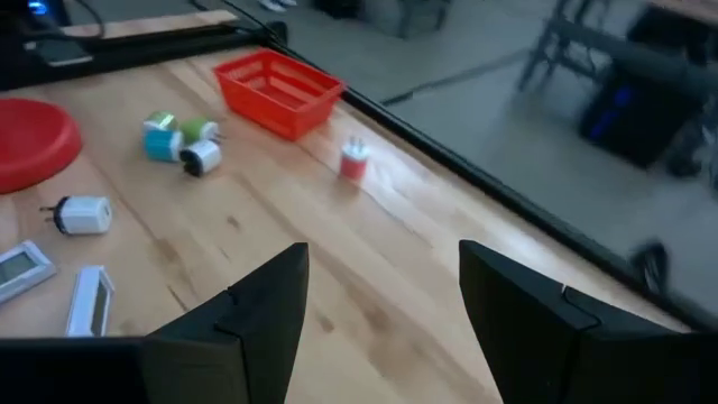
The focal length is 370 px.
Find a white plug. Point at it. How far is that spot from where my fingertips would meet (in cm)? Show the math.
Where the fingertips would meet: at (392, 261), depth ≈ 10.9 cm
White plug: at (81, 212), depth ≈ 32.1 cm
Ahead = object depth − fingertip depth = 32.1 − 10.9 = 21.2 cm
Right of the fingertips ≈ -25.5 cm
Down from the fingertips ≈ -0.7 cm
Total distance = √(ahead² + right² + down²) = √(21.2² + (-25.5)² + (-0.7)²) = 33.2 cm
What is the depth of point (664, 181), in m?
2.235
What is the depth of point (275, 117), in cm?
47.7
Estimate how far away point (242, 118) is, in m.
0.515
